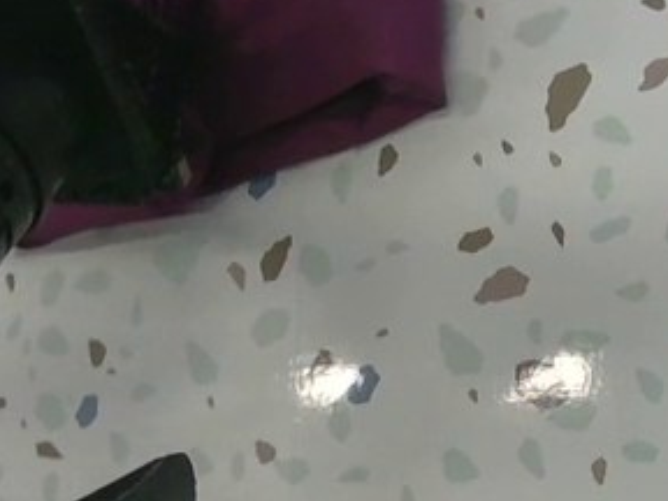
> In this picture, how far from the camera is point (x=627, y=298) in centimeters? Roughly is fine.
29 centimeters.
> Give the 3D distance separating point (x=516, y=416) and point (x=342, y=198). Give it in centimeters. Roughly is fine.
11 centimeters.
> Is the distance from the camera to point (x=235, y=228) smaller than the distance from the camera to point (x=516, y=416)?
No.
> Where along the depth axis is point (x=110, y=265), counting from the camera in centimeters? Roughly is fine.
43 centimeters.
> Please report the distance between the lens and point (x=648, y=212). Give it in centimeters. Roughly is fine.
29 centimeters.
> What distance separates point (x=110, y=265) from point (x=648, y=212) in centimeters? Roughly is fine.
24 centimeters.
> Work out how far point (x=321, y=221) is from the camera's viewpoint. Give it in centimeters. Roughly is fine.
37 centimeters.
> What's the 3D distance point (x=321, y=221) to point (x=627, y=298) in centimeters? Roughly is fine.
13 centimeters.
